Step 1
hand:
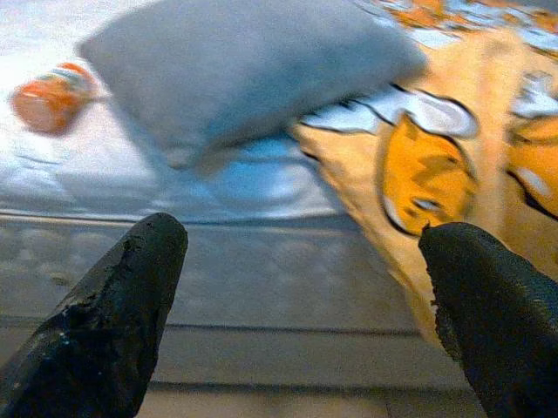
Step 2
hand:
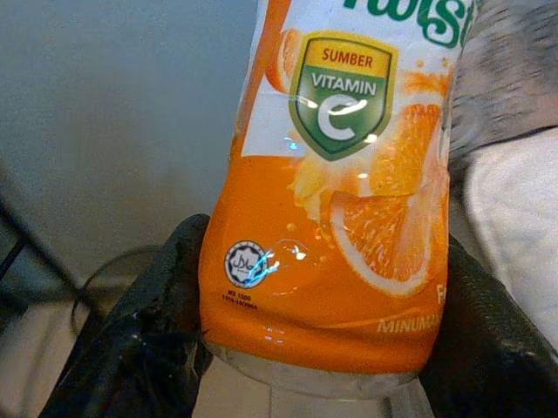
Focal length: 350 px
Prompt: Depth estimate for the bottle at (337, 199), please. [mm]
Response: It's about 62 millimetres away.

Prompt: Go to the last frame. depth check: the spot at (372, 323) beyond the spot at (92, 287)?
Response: No

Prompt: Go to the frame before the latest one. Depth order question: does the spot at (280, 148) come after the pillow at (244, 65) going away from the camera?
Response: Yes

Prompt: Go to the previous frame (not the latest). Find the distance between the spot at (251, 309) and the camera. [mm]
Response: It's about 544 millimetres away.

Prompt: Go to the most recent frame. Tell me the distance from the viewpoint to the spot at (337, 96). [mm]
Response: I'd say 64 millimetres.

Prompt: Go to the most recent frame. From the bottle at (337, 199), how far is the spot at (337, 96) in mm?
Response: About 19 millimetres apart.

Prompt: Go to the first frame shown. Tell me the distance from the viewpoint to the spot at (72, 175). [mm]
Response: Approximately 420 millimetres.

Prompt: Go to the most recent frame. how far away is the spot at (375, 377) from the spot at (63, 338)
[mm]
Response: That's roughly 973 millimetres.

